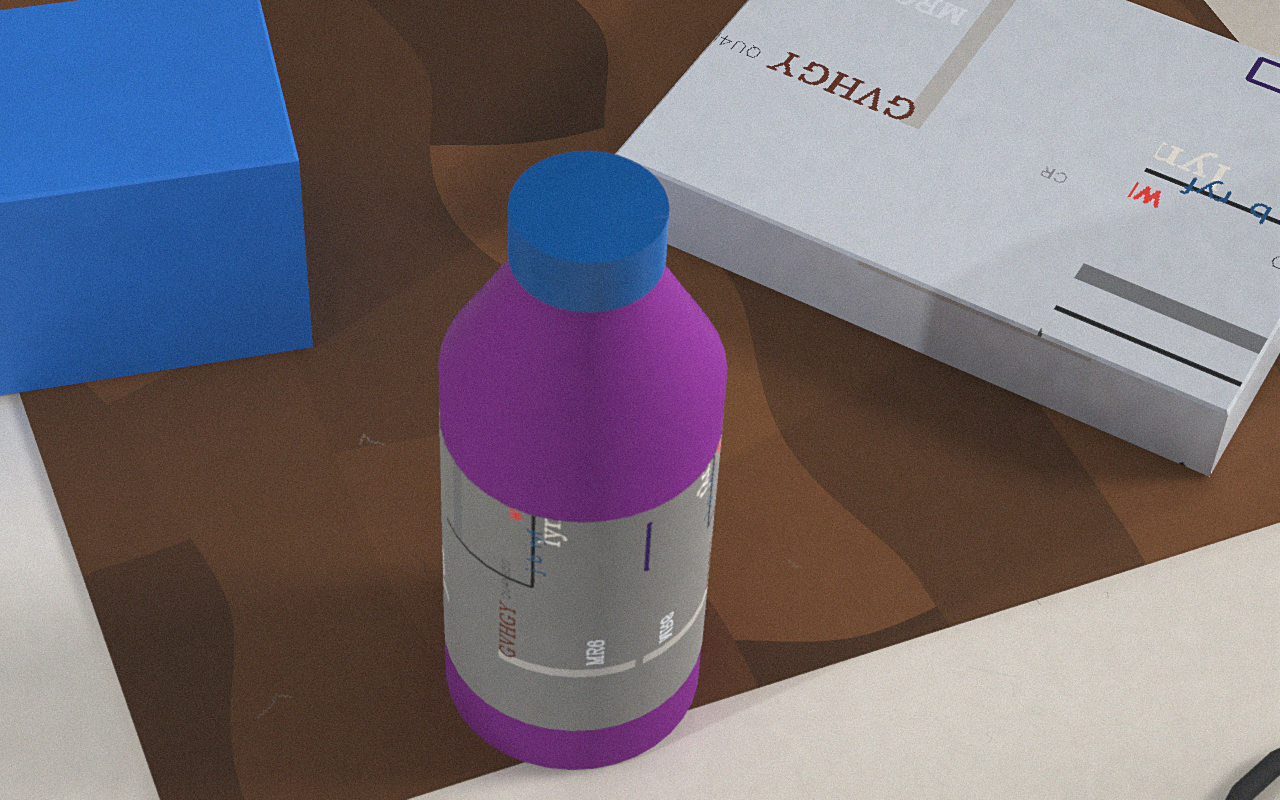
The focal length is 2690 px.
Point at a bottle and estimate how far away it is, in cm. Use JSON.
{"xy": [579, 474], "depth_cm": 51.4}
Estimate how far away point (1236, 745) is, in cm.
60.1
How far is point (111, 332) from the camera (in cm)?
64.7
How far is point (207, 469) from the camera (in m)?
0.641
